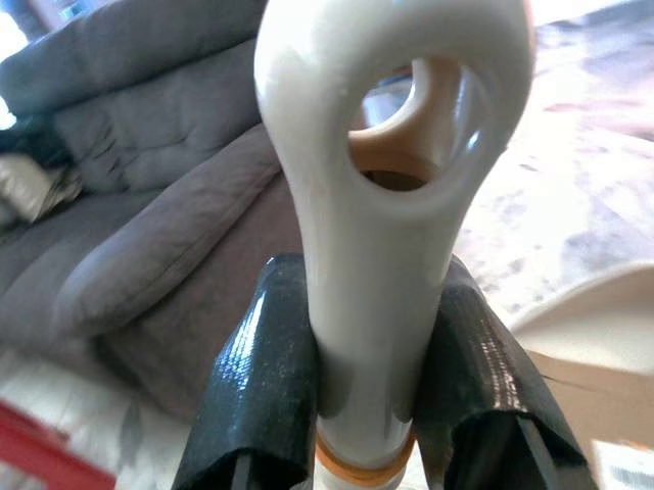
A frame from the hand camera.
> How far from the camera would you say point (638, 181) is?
48.2 inches
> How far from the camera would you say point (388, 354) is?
2.6 inches
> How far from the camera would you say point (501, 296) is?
41.5 inches
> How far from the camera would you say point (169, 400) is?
34.3 inches
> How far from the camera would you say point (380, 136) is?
2.9 inches
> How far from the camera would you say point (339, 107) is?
2.7 inches
